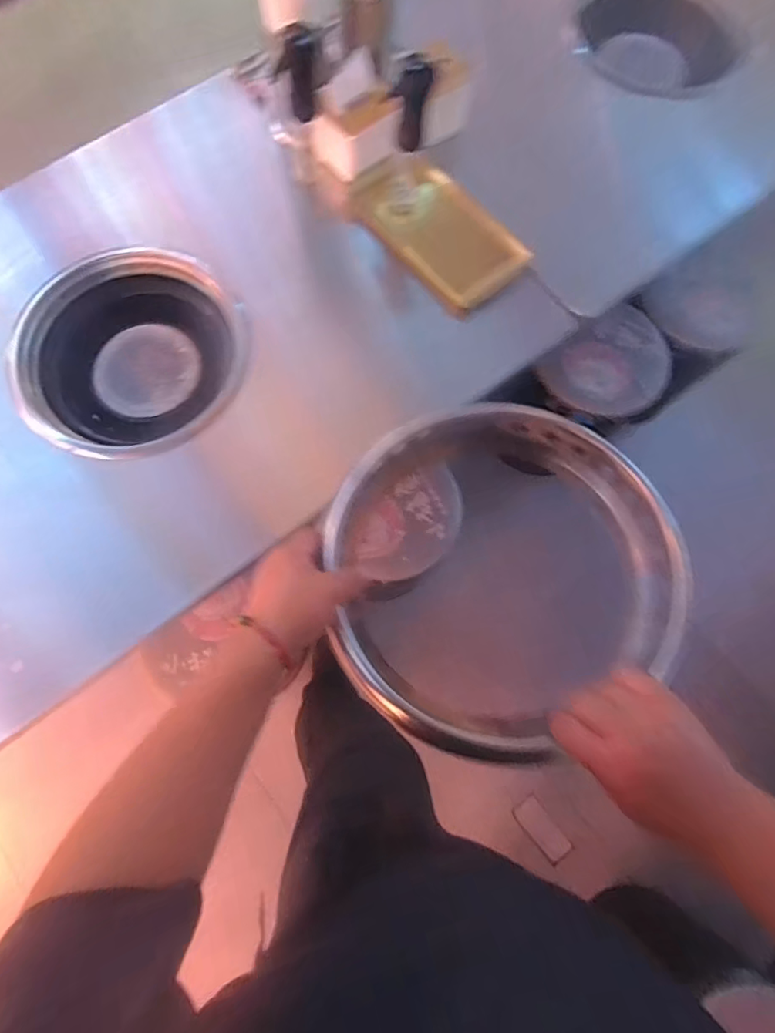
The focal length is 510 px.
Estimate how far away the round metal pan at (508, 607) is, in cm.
47.5
